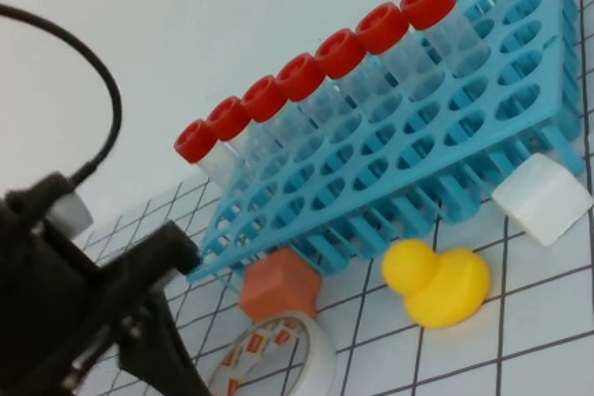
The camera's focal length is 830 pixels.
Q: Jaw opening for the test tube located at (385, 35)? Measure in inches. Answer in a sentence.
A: A grasp on the test tube located at (385, 35) requires a jaw opening of about 0.9 in.
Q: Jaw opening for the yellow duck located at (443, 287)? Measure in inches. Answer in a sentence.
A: A grasp on the yellow duck located at (443, 287) requires a jaw opening of about 1.9 in.
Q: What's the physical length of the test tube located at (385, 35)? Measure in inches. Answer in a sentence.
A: The length of the test tube located at (385, 35) is about 2.3 in.
